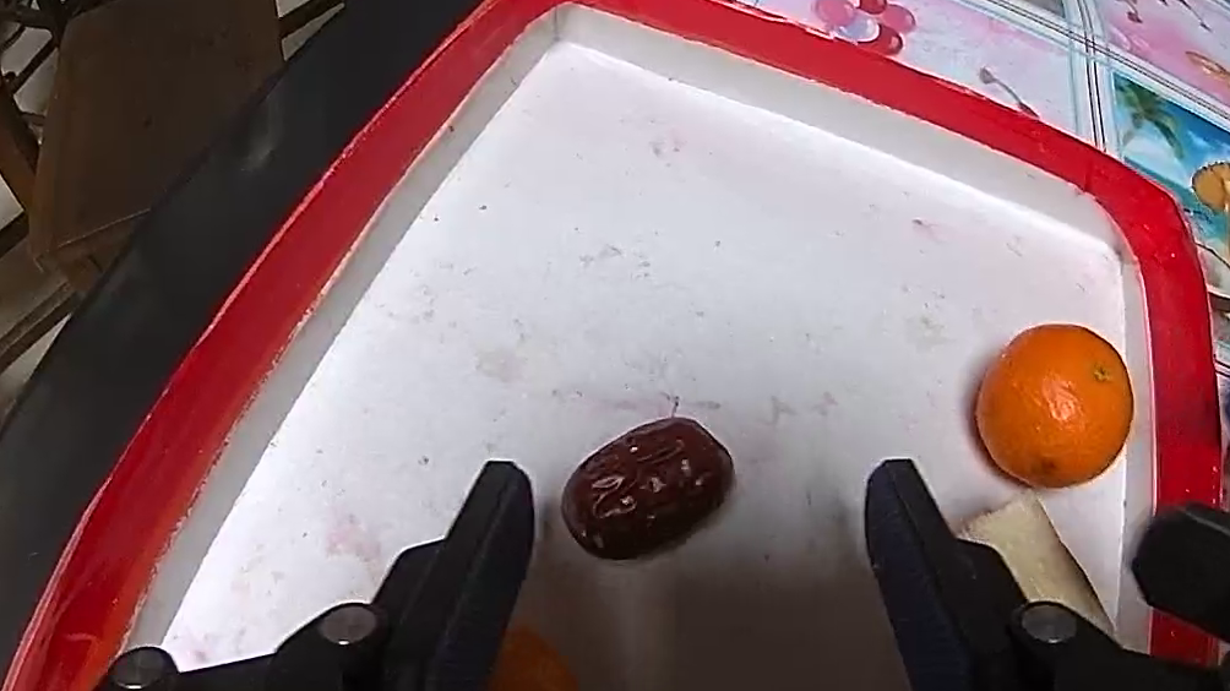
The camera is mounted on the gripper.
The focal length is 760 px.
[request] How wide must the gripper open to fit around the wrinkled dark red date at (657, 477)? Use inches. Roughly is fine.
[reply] About 1 in.
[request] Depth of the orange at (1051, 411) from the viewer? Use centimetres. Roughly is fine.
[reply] The camera is 14 cm from the orange at (1051, 411).
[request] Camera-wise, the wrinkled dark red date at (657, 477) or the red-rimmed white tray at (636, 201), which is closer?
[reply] It looks like the wrinkled dark red date is nearer.
